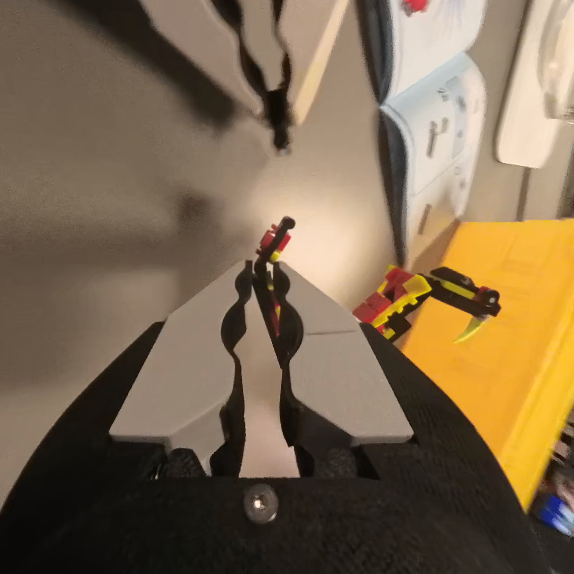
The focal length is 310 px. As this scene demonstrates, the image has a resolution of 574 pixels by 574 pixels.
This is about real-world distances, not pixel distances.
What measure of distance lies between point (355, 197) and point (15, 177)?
0.18m

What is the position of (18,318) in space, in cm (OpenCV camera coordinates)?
(-10.2, 1.2, 10.8)

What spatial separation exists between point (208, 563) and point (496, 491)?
0.05 meters

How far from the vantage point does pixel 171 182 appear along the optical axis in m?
0.13

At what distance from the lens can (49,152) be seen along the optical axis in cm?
10.1

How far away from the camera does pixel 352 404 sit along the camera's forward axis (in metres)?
0.07

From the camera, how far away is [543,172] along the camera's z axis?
0.44m

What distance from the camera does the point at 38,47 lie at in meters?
0.09

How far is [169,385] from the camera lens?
7.3 centimetres

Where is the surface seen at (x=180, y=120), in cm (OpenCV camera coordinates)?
(-4.5, -7.0, 12.7)

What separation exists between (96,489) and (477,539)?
6.5cm

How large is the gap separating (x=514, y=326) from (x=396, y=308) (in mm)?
169

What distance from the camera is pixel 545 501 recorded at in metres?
3.10

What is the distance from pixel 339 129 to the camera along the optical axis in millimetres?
186

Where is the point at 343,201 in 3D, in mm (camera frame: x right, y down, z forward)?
(36, -56, 205)

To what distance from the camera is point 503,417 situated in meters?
0.23

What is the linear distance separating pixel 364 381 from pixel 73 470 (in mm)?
65
